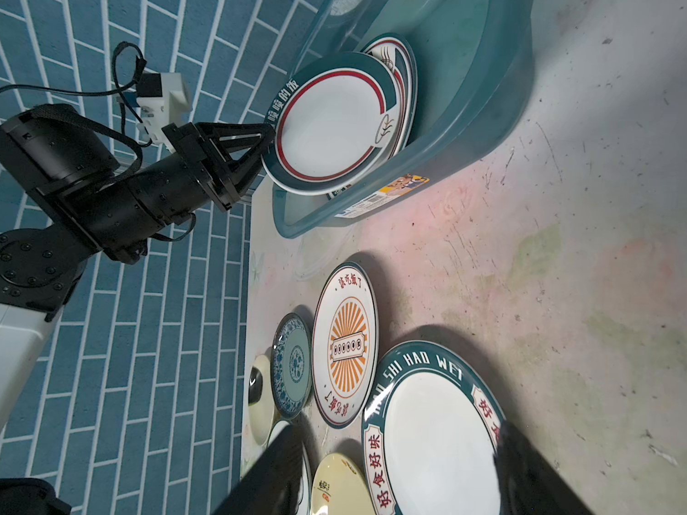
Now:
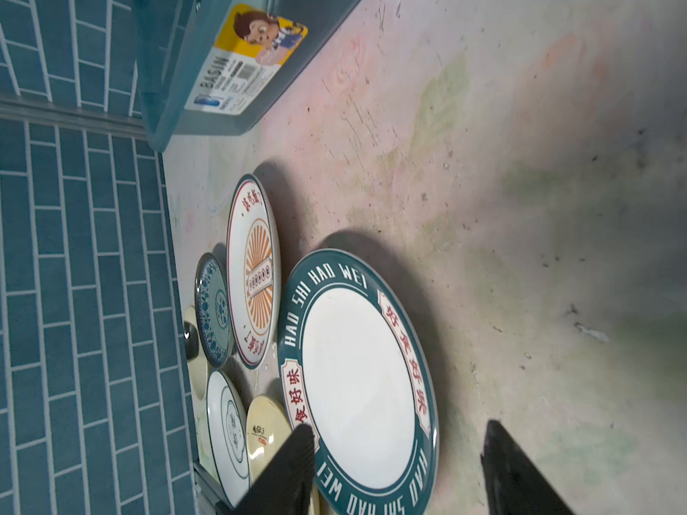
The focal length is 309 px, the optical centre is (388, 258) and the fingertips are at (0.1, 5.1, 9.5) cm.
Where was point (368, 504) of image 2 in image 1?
out of view
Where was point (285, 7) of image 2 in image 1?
[421, 170]
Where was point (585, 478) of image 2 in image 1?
out of view
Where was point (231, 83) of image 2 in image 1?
[361, 204]
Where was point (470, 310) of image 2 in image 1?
[556, 416]
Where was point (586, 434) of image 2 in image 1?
out of view
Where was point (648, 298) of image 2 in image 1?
out of view
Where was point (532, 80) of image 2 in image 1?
[613, 259]
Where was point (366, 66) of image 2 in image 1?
[471, 209]
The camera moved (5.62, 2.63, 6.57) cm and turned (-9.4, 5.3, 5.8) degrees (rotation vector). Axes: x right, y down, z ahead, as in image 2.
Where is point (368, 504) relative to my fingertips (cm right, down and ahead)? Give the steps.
Same point in image 1: out of view, so can't triangulate
Depth by eye ≈ 21.2 cm
Right of the camera ≈ -1.4 cm
Down from the camera ≈ 15.8 cm
Offset = (right, down, depth) - fingertips = (-1.4, 15.8, 21.2) - (0.1, 5.1, 9.5) = (-1.5, 10.7, 11.7) cm
If I closed now, would that point be between the fingertips? no
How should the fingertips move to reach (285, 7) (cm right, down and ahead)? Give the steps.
Same point in image 1: (421, 170)
Lens distortion: small
Corrected for the turn = (421, 170) rotated by (9.4, -5.3, -5.8) degrees = (381, 111)
Parallax in y = 111 - 7 = 104 px
Pixels from centre = 111 - 258 = -147 px
Depth = (focal length × move down - pixels from centre × move ahead) / parallax = (309 × 2.63 - (-147) × 6.57) / 104 = (812.67 - (-965.79)) / 104 = 1778.46 / 104 = 17.1 cm
Right of the camera ≈ -5.7 cm
Down from the camera ≈ -13.0 cm
Offset = (right, down, depth) - fingertips = (-5.7, -13.0, 17.1) - (0.1, 5.1, 9.5) = (-5.8, -18.1, 7.6) cm
If I closed now, would that point be between the fingertips? no
